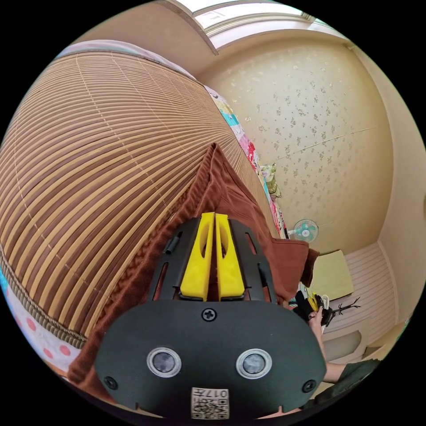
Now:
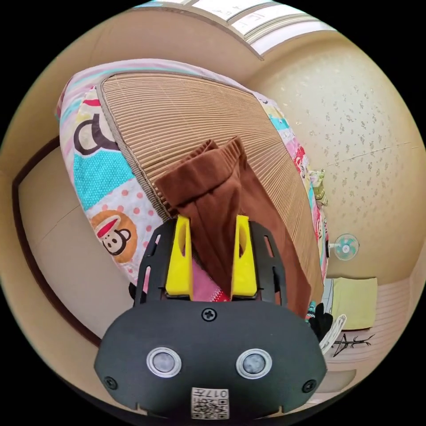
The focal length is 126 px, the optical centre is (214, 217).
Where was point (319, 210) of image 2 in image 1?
[274, 202]
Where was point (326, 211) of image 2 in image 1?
[280, 202]
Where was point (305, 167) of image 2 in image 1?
[256, 163]
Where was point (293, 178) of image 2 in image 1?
[252, 175]
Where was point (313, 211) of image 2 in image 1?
[271, 205]
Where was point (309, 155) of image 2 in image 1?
[259, 151]
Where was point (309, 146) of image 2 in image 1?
[258, 142]
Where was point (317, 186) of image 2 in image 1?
[270, 180]
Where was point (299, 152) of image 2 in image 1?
[250, 148]
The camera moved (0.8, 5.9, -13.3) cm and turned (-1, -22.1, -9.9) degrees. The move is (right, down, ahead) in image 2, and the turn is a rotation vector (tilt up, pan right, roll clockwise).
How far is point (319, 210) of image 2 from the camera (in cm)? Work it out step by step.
In image 1: (274, 202)
Lens distortion: too large to triangulate
Depth: about 132.7 cm
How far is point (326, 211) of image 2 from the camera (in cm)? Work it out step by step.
In image 1: (280, 202)
Lens distortion: too large to triangulate
Depth: about 145.0 cm
